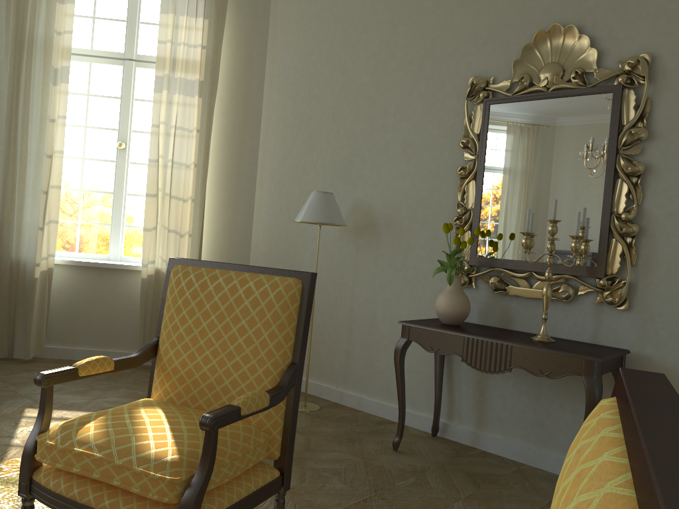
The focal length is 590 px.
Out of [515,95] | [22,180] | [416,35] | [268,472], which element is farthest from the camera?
[22,180]

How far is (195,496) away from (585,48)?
121 inches

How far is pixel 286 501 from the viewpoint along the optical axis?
8.85ft

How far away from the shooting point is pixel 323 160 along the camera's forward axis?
15.2 feet

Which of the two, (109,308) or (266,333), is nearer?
(266,333)

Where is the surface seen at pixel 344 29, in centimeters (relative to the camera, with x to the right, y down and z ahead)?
(4, -174, 455)

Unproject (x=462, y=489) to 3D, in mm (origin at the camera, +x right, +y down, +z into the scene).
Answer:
(628, 1201, 3003)

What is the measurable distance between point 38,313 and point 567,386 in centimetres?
409

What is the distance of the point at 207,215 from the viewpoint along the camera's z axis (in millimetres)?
5137

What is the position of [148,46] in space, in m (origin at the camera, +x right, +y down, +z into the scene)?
(-1.75, -1.91, 5.37)

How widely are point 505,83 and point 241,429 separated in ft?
8.84

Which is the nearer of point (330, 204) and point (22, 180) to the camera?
point (330, 204)

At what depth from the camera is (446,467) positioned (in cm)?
329

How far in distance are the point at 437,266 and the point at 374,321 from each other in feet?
2.18

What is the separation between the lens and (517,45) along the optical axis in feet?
11.8

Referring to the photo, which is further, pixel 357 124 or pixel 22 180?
pixel 22 180

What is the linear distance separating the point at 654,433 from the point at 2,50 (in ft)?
19.1

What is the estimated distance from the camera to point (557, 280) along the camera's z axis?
11.0 ft

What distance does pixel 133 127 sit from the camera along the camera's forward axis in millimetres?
5386

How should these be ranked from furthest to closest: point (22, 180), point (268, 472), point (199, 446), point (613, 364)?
point (22, 180)
point (613, 364)
point (268, 472)
point (199, 446)

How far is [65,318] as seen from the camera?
508 cm

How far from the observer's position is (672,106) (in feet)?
9.96

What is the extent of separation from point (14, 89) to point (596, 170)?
4457 mm
